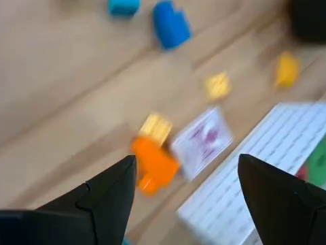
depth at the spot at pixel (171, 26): 28 cm
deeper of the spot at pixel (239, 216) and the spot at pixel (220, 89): the spot at pixel (220, 89)
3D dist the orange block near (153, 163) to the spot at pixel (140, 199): 6 cm
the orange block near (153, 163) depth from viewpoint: 28 cm
